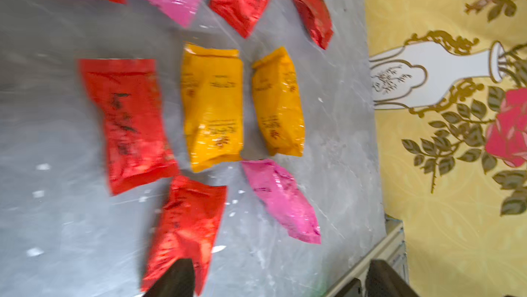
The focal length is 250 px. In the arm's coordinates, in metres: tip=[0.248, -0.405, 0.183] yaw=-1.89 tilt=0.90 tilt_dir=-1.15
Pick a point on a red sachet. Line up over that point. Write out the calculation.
Red sachet: pixel (184, 225)
Where the gripper would land: (142, 206)
Offset right in the picture ≈ 0.025 m
Offset up in the picture ≈ -0.015 m
Picture right, in the arm's axes = (cos(yaw), sin(yaw)) = (cos(-1.89), sin(-1.89)) = (-0.314, -0.949)
Picture up, in the arm's axes = (-sin(yaw), cos(yaw)) = (0.949, -0.314)
Move = offset right × picture right + offset up × picture up = 0.025 × (-0.314, -0.949) + (-0.015) × (0.949, -0.314) = (-0.022, -0.019) m
New position = tip + move = (0.248, -0.405) + (-0.022, -0.019) = (0.226, -0.424) m
Distance to move = √((-0.022)² + (-0.019)²) = 0.029 m
Lined up before moving (within 0.02 m)? 0.029 ≥ 0.02, so no
